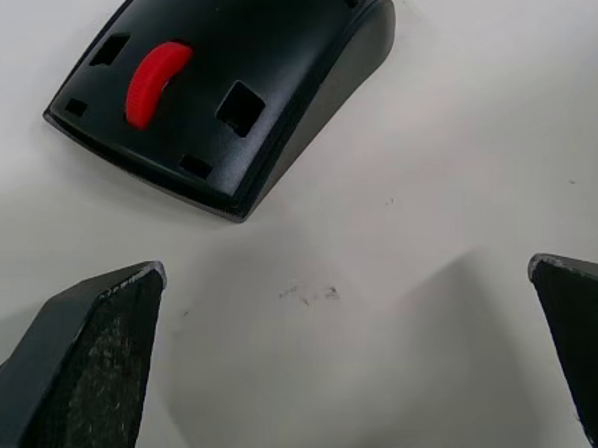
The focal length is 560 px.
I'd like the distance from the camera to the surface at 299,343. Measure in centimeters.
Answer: About 11.3 cm.
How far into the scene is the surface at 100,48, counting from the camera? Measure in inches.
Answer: About 5.4 in.
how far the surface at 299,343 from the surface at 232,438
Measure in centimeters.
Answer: About 2.3 cm.
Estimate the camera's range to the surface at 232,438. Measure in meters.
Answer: About 0.101 m.
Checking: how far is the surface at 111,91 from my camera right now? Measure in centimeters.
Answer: About 12.6 cm.
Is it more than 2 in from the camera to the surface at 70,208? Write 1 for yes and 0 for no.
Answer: 1
